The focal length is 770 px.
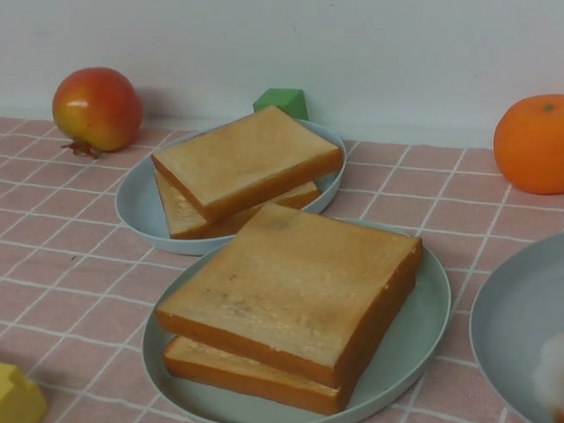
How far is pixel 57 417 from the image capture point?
0.458 metres

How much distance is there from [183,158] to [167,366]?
21.1cm

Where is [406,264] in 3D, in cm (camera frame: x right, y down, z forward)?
(7.3, 3.1, 45.2)

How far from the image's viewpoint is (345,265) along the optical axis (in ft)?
1.476

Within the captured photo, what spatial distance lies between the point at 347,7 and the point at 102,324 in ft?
1.024

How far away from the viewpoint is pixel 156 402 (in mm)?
450

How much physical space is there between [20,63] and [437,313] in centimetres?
58.0

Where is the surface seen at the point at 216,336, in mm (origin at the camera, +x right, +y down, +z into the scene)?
(-35, 69, 429)

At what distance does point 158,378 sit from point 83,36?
442 mm

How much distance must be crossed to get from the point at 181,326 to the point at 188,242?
4.84 inches

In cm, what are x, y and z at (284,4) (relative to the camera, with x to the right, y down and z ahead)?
(0.2, -17.3, 65.2)

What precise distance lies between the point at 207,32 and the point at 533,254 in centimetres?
37.5

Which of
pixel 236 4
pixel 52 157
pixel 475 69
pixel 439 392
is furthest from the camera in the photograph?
pixel 52 157

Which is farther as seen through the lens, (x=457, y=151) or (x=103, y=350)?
(x=457, y=151)

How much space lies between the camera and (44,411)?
461 mm

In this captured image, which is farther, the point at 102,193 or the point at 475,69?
the point at 102,193

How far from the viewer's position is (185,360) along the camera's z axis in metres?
0.447

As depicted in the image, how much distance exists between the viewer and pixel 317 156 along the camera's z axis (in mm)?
582

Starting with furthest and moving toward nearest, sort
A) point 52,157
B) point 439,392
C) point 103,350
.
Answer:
point 52,157 → point 103,350 → point 439,392

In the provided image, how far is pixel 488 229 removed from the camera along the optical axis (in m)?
0.522

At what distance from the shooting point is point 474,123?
2.087 feet

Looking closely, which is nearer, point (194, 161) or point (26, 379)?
point (26, 379)

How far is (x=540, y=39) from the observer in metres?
0.569
